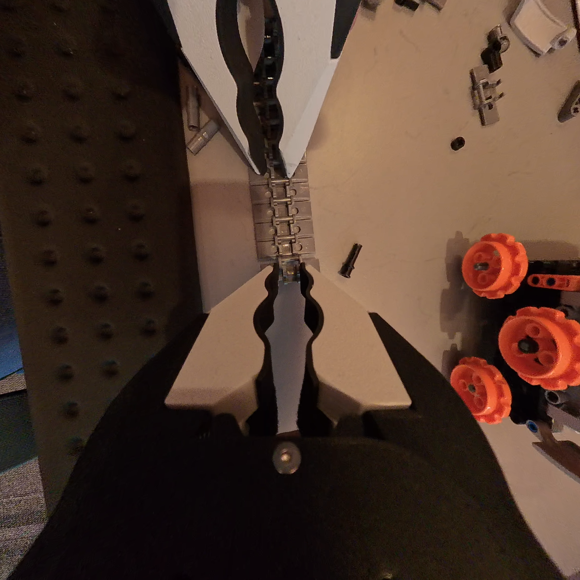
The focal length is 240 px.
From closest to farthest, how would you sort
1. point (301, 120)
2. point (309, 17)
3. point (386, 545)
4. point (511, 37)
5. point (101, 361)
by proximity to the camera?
1. point (386, 545)
2. point (309, 17)
3. point (301, 120)
4. point (101, 361)
5. point (511, 37)

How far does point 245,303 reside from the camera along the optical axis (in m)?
0.099

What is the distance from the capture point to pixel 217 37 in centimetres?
9.5

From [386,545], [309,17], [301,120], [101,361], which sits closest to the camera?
[386,545]

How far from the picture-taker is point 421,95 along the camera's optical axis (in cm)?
16.6

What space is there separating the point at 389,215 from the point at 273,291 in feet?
0.343

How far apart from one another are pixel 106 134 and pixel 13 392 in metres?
0.352

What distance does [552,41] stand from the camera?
0.547 feet

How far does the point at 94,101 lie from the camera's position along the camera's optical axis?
13.0 centimetres

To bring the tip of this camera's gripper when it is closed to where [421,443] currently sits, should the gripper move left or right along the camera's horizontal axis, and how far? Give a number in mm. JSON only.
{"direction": "right", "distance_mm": 30}

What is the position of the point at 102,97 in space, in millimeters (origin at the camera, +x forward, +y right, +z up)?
(130, -100, 103)

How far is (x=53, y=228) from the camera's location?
0.132 m

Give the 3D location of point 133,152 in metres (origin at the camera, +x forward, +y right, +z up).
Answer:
(0.133, -0.086, 0.075)

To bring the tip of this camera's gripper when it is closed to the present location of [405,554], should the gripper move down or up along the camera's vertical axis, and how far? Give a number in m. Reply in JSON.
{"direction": "down", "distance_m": 0.057}

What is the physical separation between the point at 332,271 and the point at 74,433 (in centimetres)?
18.1

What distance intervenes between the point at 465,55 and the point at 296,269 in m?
0.188

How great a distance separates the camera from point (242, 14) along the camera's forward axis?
0.152m

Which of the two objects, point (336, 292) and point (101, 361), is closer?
point (336, 292)

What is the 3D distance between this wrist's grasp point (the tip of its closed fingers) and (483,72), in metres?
0.188

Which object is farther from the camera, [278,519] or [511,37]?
[511,37]

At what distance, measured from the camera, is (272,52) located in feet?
0.488

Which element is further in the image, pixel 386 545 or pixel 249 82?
pixel 249 82

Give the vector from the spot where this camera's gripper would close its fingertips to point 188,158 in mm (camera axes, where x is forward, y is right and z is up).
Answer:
(3, -65, 69)

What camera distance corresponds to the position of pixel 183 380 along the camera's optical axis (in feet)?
0.225

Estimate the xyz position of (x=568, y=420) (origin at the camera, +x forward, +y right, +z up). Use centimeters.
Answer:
(13.0, 14.9, -7.0)

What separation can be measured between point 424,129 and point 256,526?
0.220m

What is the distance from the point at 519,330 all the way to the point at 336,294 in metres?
0.110
